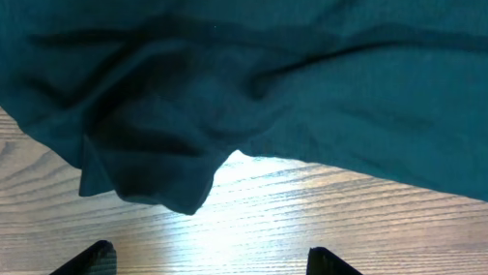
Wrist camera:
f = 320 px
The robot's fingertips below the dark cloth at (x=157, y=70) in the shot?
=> Yes.
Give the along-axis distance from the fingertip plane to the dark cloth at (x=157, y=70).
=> Around 0.116m to go.
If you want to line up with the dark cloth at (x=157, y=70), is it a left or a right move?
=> That's left.
